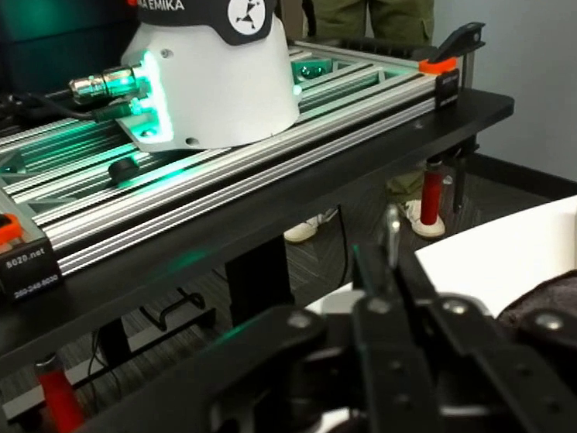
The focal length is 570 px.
The distance from the camera to the spot at <535, 114> is 81.0 in.
The distance between the lens and the spot at <77, 60> is 23.4 in.
The distance between the lens and the spot at <511, 255> is 21.4 in.
Of the two, the spot at <562, 205> and the spot at <516, 369>, the farther is the spot at <562, 205>.
Along the camera's viewing axis, the spot at <288, 127> is 20.9 in out.
Along the camera's viewing axis, the spot at <66, 97> is 21.1 in out.
